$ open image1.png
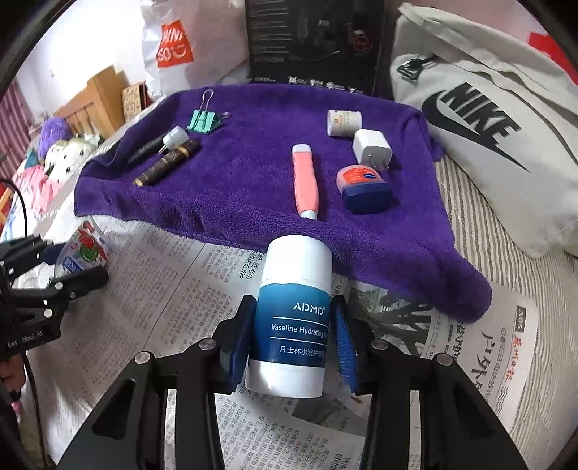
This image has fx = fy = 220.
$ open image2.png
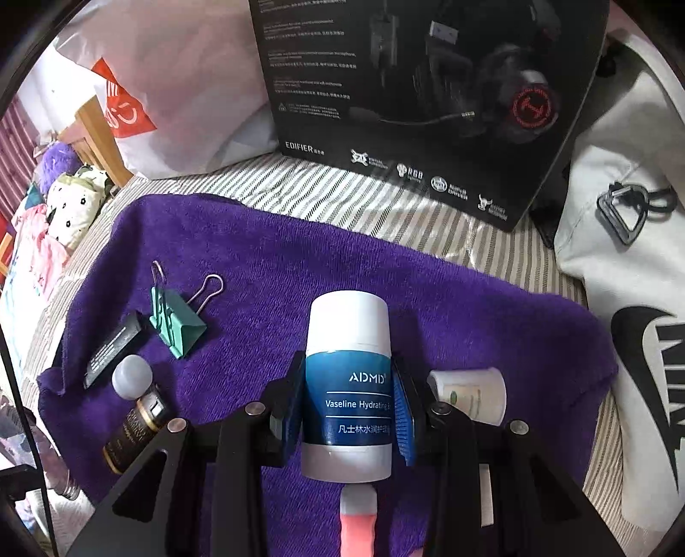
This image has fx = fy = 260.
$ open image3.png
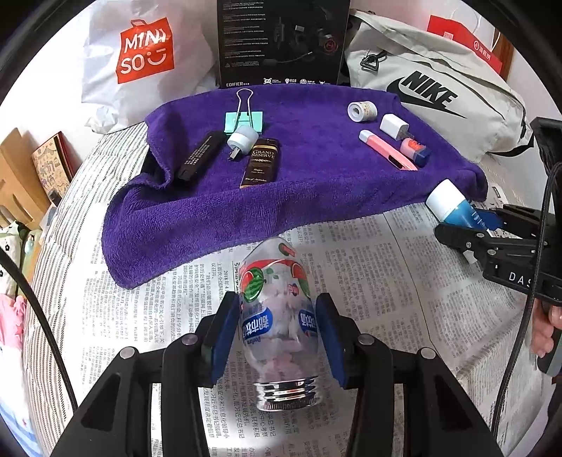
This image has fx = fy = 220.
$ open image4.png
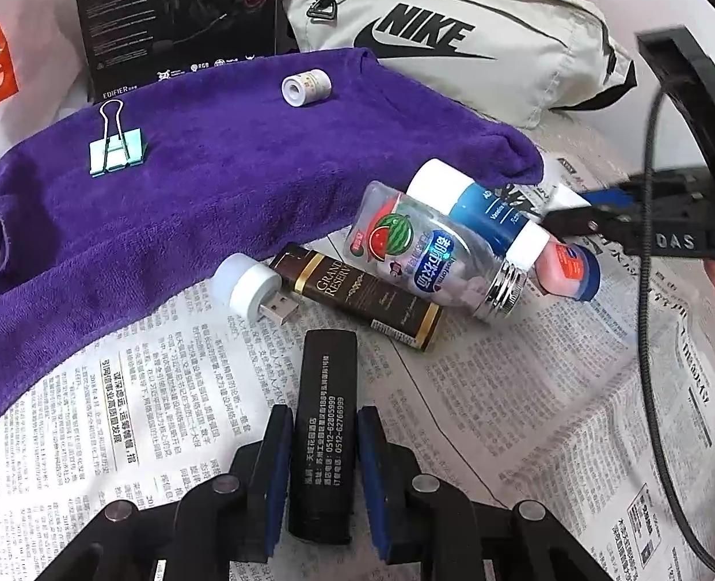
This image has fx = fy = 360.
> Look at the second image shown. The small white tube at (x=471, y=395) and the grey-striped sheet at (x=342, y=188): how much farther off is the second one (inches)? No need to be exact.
~4 inches.
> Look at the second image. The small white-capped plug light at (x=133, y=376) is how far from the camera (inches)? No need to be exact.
~4 inches.
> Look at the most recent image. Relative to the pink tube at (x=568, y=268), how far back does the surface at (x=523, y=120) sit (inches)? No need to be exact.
~6 inches.
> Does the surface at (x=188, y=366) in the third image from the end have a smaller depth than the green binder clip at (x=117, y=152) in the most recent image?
Yes.
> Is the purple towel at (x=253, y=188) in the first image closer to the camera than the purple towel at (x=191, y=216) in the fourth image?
No.
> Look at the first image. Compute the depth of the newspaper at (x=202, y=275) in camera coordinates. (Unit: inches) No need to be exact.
~5 inches.
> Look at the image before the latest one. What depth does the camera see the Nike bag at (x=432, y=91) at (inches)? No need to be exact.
~8 inches.
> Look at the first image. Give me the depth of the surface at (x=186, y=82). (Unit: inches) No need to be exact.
~11 inches.
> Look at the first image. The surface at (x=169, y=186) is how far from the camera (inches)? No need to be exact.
~7 inches.
